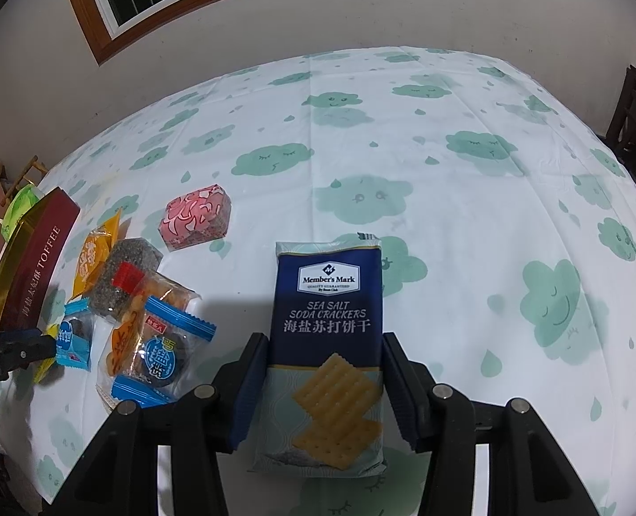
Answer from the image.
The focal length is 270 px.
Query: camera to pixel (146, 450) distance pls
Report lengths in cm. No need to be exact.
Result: About 5cm
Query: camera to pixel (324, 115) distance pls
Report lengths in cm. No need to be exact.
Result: About 25cm
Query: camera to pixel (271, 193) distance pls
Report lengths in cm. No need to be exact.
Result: About 20cm
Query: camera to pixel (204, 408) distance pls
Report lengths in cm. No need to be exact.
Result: About 6cm
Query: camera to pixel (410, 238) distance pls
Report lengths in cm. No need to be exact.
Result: About 15cm
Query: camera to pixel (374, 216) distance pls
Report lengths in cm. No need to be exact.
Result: About 17cm
